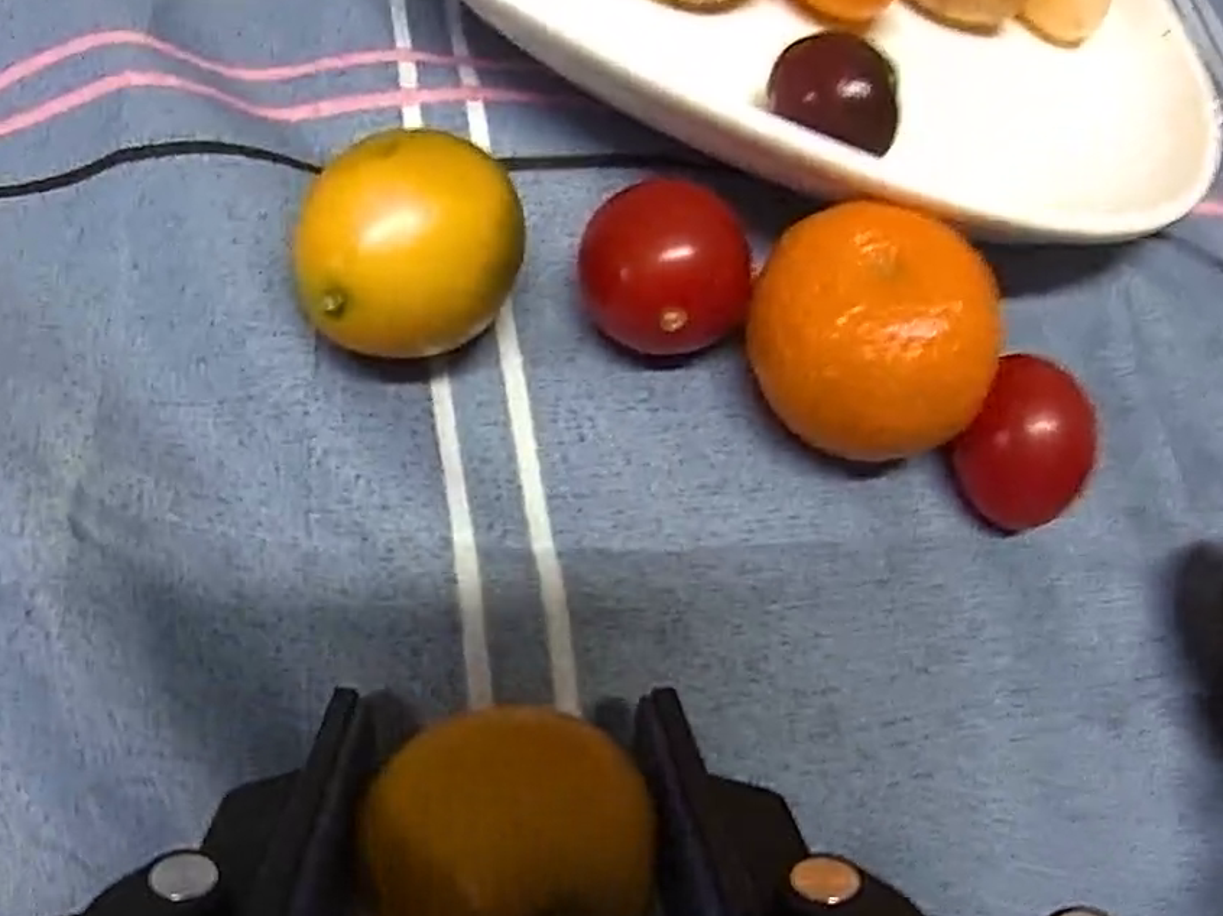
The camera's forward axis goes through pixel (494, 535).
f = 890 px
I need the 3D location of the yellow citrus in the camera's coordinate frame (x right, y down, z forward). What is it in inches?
(-0.5, -1.4, 5.0)
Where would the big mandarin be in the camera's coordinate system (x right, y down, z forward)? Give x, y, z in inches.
(2.3, -0.9, 5.0)
